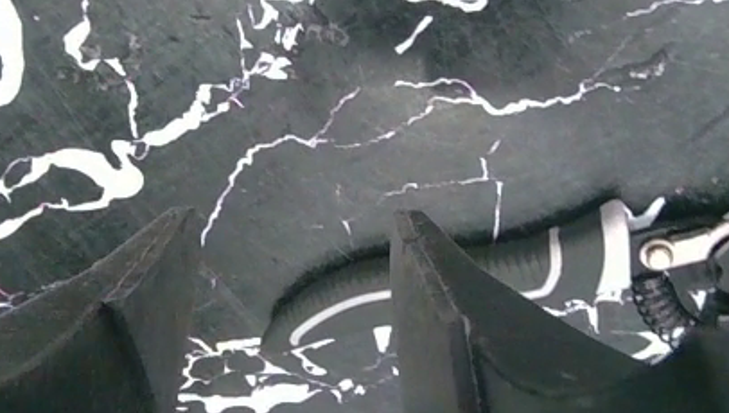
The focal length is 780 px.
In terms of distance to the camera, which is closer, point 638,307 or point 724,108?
point 724,108

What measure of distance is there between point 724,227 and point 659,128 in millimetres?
26

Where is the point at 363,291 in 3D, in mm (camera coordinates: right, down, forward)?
(-1, 21, 201)

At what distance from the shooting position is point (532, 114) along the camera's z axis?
0.579 ft

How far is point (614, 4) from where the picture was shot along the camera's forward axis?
15.9 cm

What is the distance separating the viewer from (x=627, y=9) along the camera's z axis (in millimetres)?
159

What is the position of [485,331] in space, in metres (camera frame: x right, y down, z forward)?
(0.013, 0.013, 0.087)

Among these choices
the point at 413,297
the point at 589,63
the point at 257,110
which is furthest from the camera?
the point at 257,110

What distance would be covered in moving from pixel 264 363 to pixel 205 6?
0.113 metres

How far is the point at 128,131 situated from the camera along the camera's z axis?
19.8 cm

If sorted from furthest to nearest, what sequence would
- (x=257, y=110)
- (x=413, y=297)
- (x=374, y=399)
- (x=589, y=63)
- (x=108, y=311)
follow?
(x=374, y=399) → (x=257, y=110) → (x=589, y=63) → (x=413, y=297) → (x=108, y=311)

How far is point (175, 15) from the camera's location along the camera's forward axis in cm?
17.7

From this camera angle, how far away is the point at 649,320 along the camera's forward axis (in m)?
0.199

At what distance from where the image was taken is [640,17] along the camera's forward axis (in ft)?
0.524

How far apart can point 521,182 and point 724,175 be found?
0.044 m

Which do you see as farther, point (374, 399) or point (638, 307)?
point (374, 399)

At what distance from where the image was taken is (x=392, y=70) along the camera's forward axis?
0.176 m

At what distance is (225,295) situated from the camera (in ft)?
0.739

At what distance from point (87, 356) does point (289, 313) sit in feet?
0.437

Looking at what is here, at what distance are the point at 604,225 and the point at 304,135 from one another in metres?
0.073

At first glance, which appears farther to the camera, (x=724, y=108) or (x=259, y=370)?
(x=259, y=370)

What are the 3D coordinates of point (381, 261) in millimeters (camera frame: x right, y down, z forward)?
(4, 14, 204)

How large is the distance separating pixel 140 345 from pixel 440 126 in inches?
3.90
